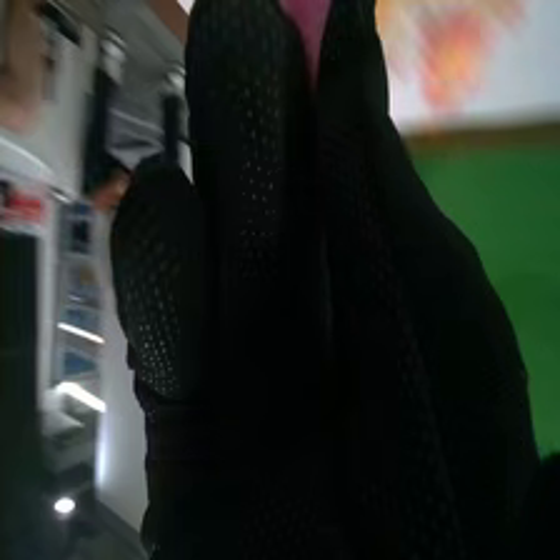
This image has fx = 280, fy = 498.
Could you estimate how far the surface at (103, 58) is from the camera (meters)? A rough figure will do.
1.70 m
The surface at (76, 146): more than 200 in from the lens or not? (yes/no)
no
